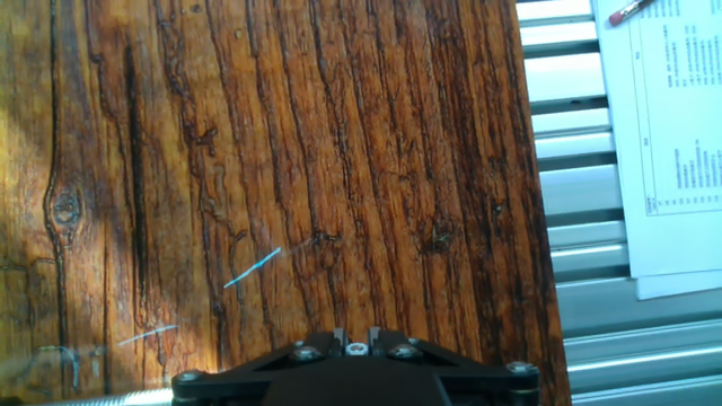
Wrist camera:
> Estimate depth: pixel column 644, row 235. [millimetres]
355
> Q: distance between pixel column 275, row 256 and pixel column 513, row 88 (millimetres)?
200
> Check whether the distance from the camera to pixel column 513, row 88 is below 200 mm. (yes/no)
no
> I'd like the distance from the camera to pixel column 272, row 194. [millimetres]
344
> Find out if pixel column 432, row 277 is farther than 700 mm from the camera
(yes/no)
no
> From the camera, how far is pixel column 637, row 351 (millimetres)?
355
